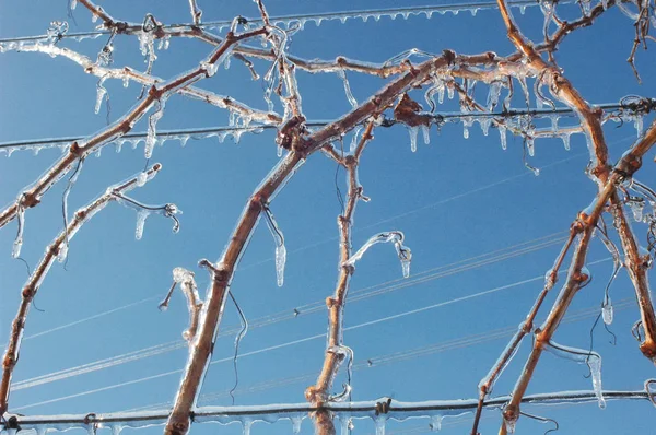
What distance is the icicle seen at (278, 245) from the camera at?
654 mm.
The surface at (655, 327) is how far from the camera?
619 mm.
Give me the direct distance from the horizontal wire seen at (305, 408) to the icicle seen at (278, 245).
118 mm.
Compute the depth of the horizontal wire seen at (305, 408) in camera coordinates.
601 mm.
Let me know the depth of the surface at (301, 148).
653 mm.
